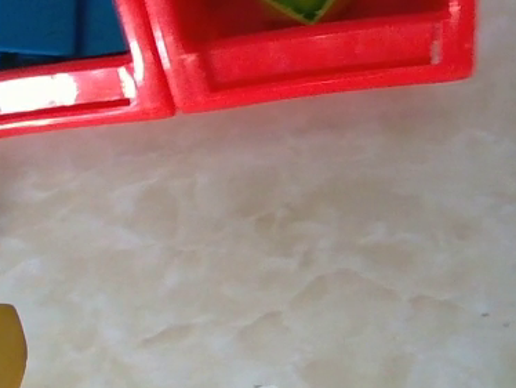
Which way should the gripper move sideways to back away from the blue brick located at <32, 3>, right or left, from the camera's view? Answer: Right.
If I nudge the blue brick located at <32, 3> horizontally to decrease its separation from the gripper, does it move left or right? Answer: Right.
